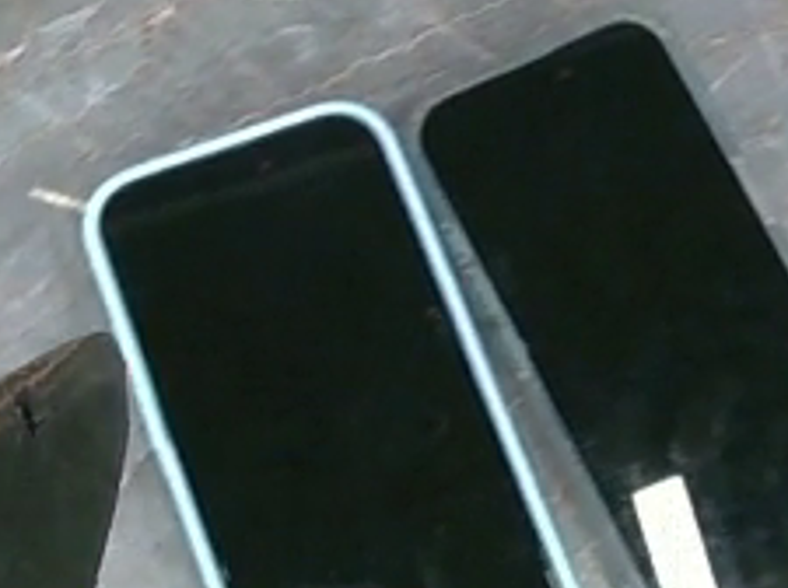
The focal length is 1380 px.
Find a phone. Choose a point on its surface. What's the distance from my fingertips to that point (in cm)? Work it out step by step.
Where the fingertips would meet: pixel (502, 369), depth ~ 14.9 cm
Phone: pixel (369, 526), depth ~ 30.5 cm
Forward = object depth - fingertip depth = 30.5 - 14.9 = 15.6 cm
Right of the fingertips ~ -3.1 cm
Down from the fingertips ~ 5.5 cm
Total distance = sqrt(forward**2 + right**2 + down**2) = sqrt(15.6**2 + (-3.1)**2 + 5.5**2) = 16.8 cm
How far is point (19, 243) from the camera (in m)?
0.318
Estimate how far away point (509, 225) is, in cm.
32.9
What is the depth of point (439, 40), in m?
0.348
